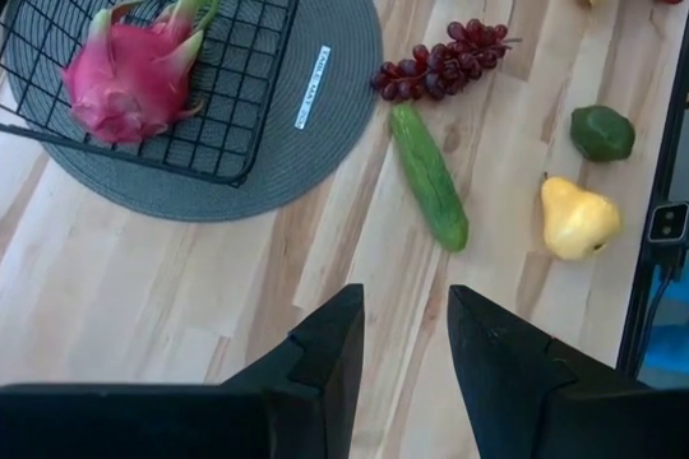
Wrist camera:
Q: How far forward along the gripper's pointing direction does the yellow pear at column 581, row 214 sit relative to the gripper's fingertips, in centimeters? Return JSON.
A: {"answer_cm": 28.3}
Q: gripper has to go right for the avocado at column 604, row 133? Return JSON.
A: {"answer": true}
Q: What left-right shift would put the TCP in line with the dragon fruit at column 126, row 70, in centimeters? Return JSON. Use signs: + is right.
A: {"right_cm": -21.0}
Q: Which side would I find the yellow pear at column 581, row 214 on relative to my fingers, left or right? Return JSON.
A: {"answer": "right"}
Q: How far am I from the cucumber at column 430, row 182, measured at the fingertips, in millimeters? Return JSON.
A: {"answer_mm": 311}
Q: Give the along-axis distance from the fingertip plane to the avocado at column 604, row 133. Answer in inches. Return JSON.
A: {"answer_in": 13.7}
